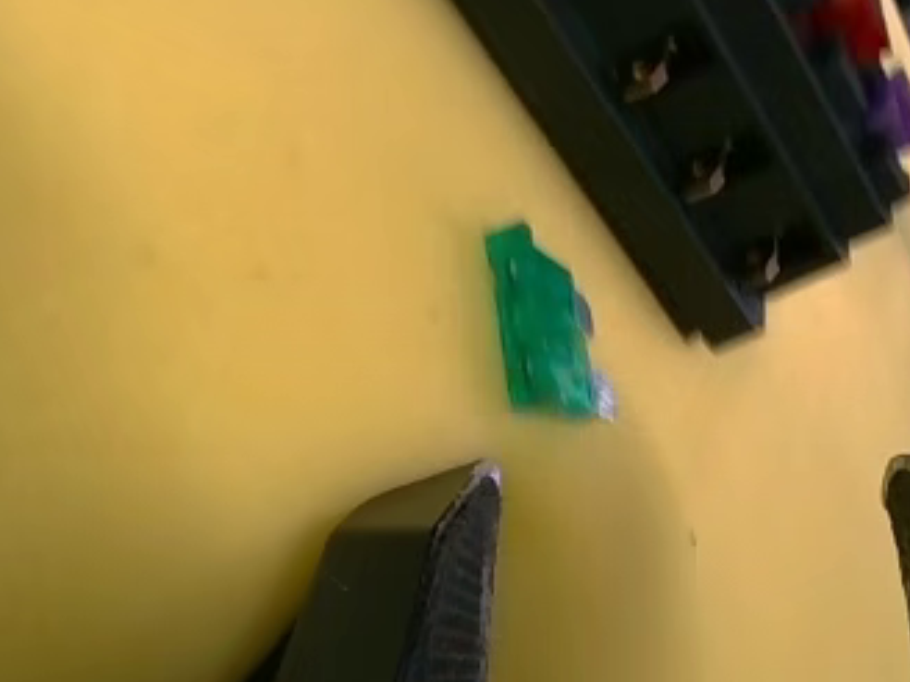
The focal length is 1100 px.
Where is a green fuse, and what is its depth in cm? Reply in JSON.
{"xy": [545, 317], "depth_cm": 12.1}
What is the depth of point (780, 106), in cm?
14.5
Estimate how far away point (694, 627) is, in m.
0.134
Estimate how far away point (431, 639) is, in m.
0.070
